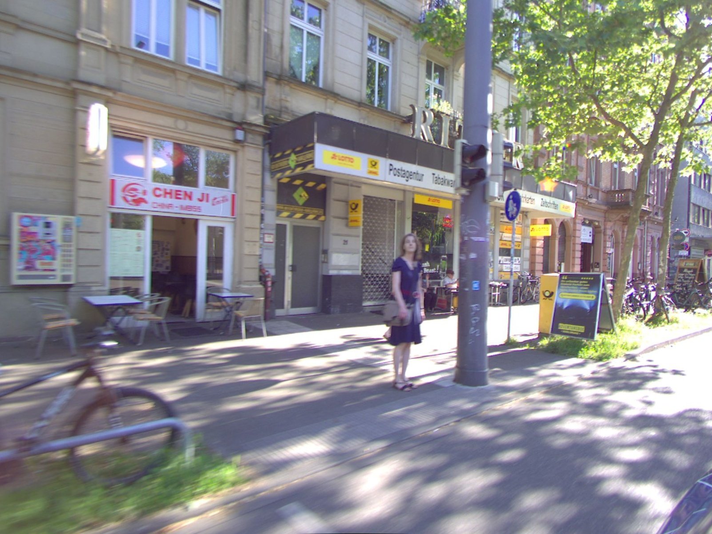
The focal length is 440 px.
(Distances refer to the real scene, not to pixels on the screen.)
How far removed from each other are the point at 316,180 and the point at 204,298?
399 centimetres

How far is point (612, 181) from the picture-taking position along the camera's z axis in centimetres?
2281

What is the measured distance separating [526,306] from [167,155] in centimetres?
1183

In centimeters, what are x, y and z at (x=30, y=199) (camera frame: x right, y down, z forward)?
(-536, -108, 727)

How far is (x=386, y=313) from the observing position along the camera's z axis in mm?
5128

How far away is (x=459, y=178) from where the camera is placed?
5233 mm

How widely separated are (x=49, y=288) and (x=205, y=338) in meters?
2.67

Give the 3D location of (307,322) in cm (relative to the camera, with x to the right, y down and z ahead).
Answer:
(-108, 118, 982)

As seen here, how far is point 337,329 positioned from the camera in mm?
9153

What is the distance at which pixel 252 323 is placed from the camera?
9.49m

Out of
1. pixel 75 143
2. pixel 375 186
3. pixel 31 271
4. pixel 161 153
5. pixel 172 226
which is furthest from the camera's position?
pixel 172 226

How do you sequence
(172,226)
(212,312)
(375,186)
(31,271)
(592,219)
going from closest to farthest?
(31,271) → (212,312) → (375,186) → (172,226) → (592,219)

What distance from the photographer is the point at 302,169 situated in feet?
29.6

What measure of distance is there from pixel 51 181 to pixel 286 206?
4689 mm

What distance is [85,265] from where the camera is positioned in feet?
25.0

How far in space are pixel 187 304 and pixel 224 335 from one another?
7.75ft

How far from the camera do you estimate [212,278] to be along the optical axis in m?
10.0

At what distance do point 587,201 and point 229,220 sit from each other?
17.5 m

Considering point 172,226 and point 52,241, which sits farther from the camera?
point 172,226

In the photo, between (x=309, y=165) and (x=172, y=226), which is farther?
(x=172, y=226)

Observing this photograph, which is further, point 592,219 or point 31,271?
point 592,219

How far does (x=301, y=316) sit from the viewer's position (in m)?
10.6

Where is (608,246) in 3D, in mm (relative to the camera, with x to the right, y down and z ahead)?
(12810, -984, 22431)
